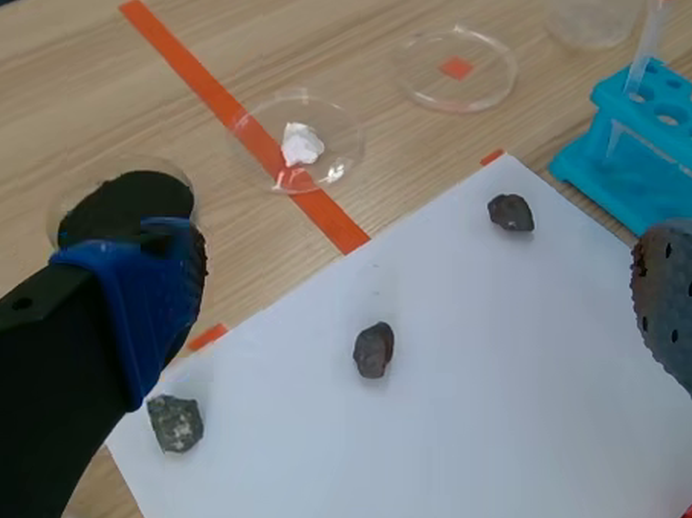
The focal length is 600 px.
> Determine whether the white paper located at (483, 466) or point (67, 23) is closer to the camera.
the white paper located at (483, 466)
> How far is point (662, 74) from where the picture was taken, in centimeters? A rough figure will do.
33cm
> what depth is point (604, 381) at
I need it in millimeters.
306mm
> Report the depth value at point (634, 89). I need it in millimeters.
321mm
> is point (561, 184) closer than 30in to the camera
yes
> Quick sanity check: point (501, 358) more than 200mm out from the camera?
yes
